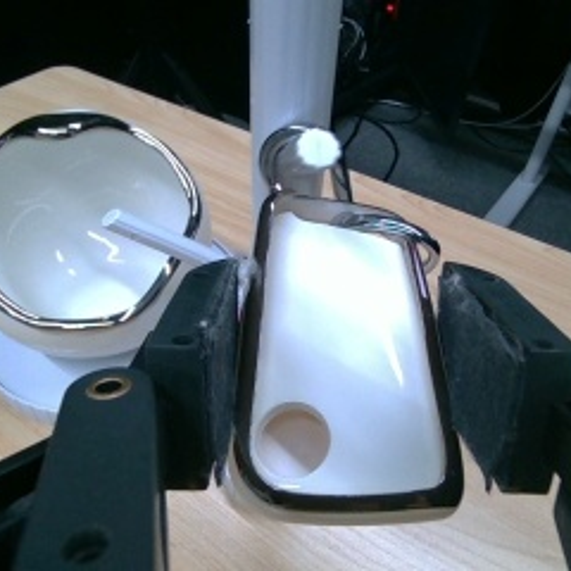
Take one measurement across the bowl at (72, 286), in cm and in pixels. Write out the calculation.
Real size ≈ 12.6 cm
Edges: (5, 331), (137, 127)
Size in the image = √((137 − 5)² + (331 − 127)²) = 243 px
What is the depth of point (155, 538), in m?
0.047
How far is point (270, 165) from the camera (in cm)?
13.5
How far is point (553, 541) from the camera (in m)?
0.251
